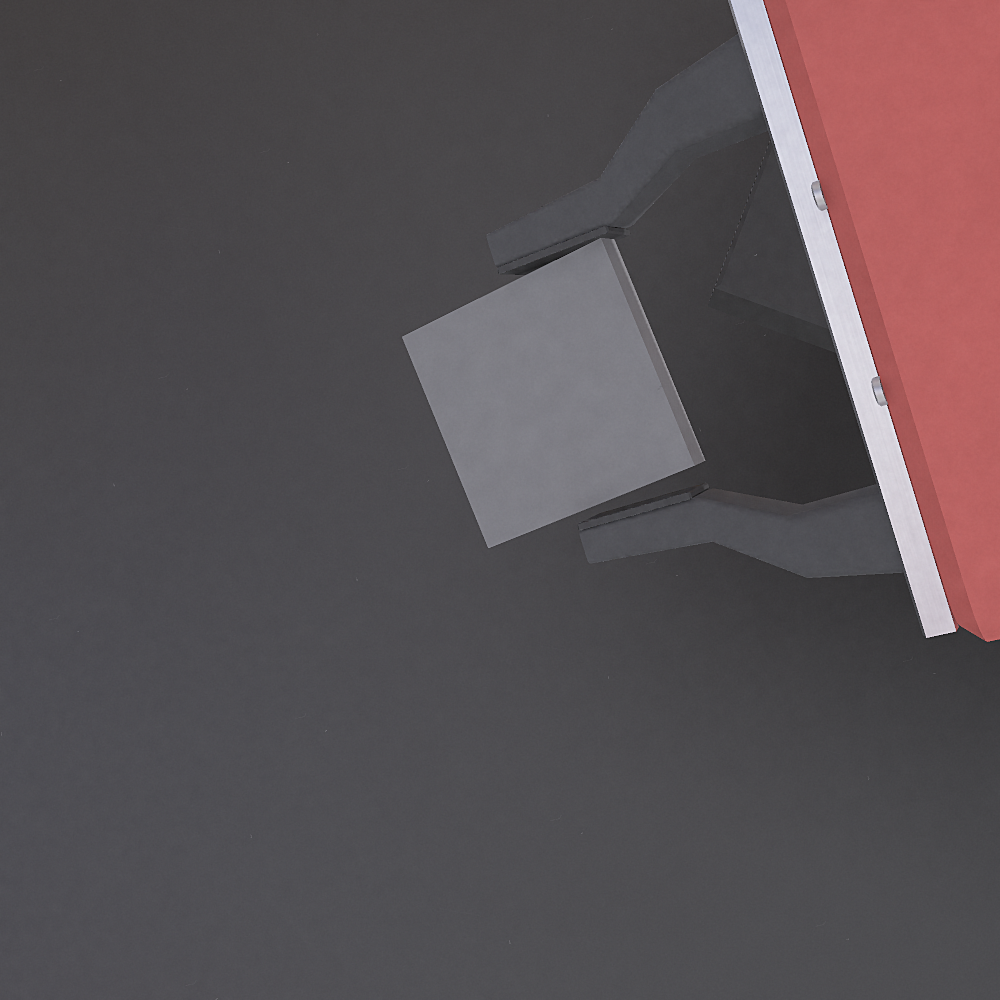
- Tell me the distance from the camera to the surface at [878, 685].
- It's about 119.3 cm away.
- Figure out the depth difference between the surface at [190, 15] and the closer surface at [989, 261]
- It's 112.4 cm farther away.
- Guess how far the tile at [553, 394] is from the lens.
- It's roughly 25.2 cm from the lens.
